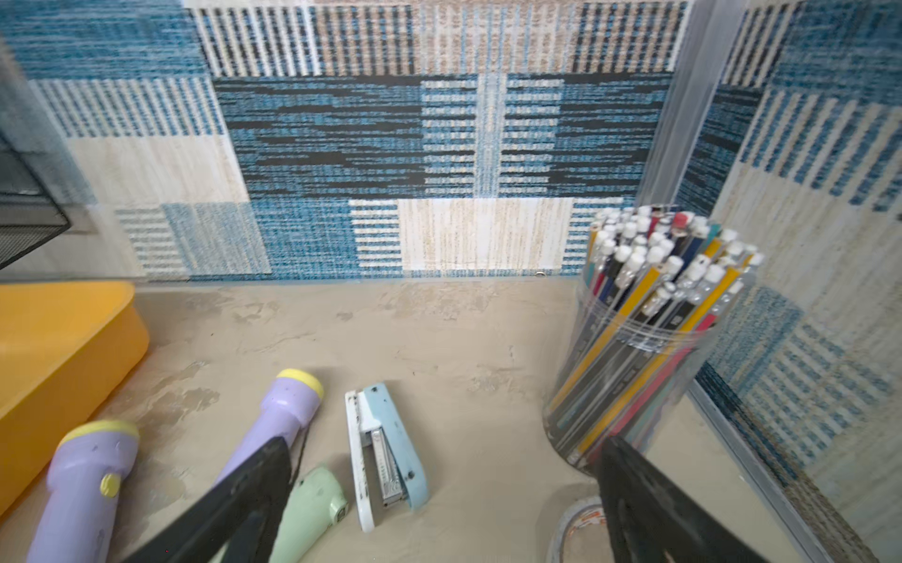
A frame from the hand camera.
Q1. left/right + up/down from the gripper axis to the tape roll at <576, 527>
Use cm. A rough figure will do. Write numbers in words.
A1. right nine centimetres; down sixteen centimetres

Q2. How far is the grey-blue stapler at <385, 448> from the end of the gripper fingers? Use cm. A rough figure will do. Write numbers in words.
A2. eighteen centimetres

